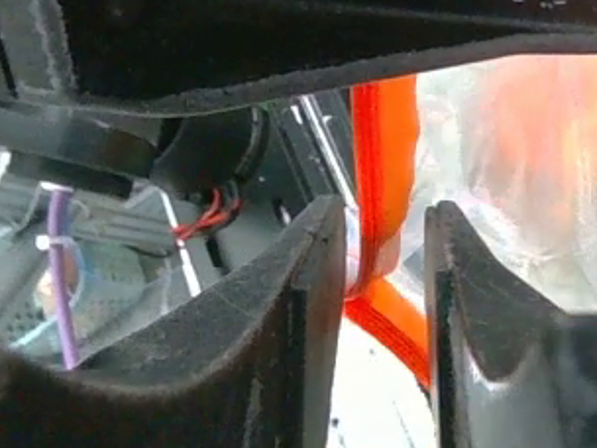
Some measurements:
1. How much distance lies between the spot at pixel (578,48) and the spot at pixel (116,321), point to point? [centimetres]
137.8
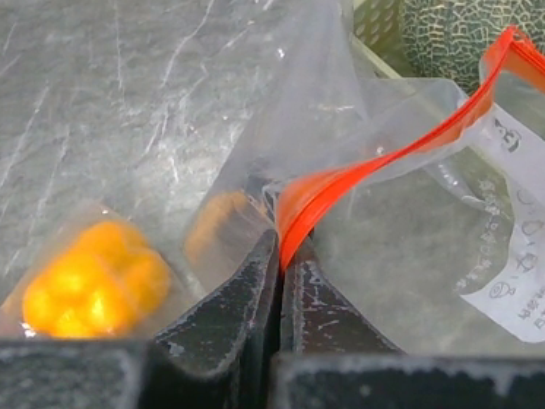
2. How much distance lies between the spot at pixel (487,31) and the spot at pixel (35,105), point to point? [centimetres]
34.4
